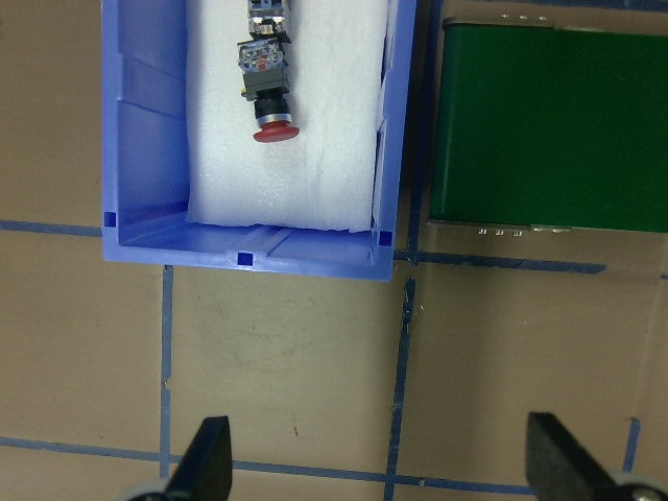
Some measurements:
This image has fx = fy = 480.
Question: Camera-to-point at (106, 105) range (inches)?
Answer: 12.3 inches.

Question: What depth would a depth sensor at the camera report for the point at (367, 184) (inches)?
Answer: 16.3 inches.

Question: Range to the point at (212, 363) (inches)?
Answer: 18.9 inches.

Question: camera to the point at (605, 211) distance pls
Use inches.
Answer: 14.5 inches.

Question: Would you say the point at (54, 319) lies more than 10 inches from where the camera is? Return a boolean.
Answer: True

